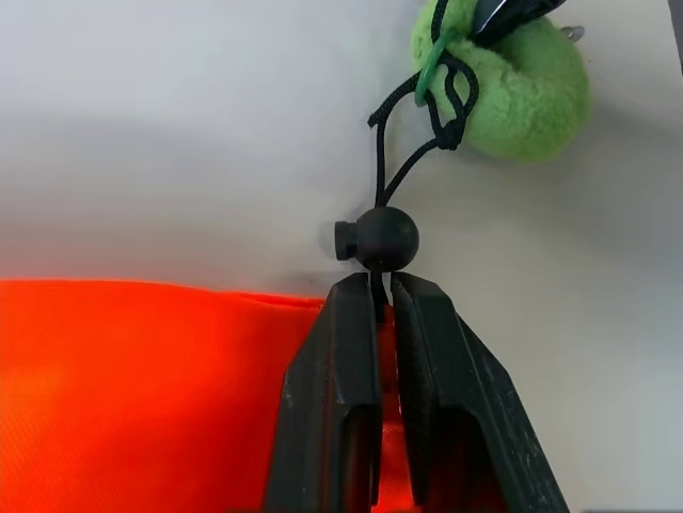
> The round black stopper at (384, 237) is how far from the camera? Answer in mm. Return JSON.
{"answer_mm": 100}
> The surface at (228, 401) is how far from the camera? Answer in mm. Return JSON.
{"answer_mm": 83}
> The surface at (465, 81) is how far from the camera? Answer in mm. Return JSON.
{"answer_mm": 120}
